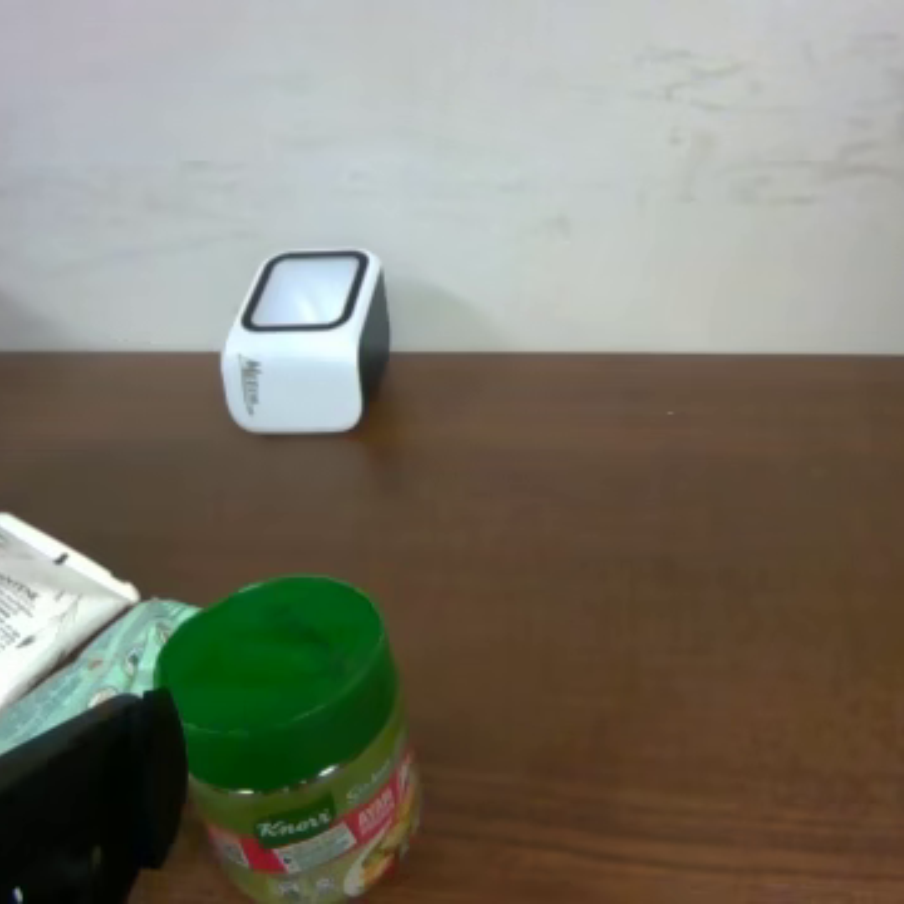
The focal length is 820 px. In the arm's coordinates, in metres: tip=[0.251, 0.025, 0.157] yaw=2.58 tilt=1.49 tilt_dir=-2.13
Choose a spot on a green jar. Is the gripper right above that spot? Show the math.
Green jar: at (277, 674)
Spot straight below the gripper: below the image
Offset right in the image ≈ -0.086 m
Offset up in the image ≈ 0.102 m
Image right, in the arm's axes = (cos(yaw), sin(yaw)) = (cos(2.58), sin(2.58)) = (-0.846, 0.533)
Image up, in the arm's axes = (-sin(yaw), cos(yaw)) = (-0.533, -0.846)
Move = offset right × image right + offset up × image up = -0.086 × (-0.846, 0.533) + 0.102 × (-0.533, -0.846) = (0.018, -0.132) m
New position = tip + move = (0.251, 0.025) + (0.018, -0.132) = (0.269, -0.107) m
Length of the move = √(0.018² + (-0.132)²) = 0.133 m
Lined up (within 0.02 m)? 0.133 ≥ 0.02, so no
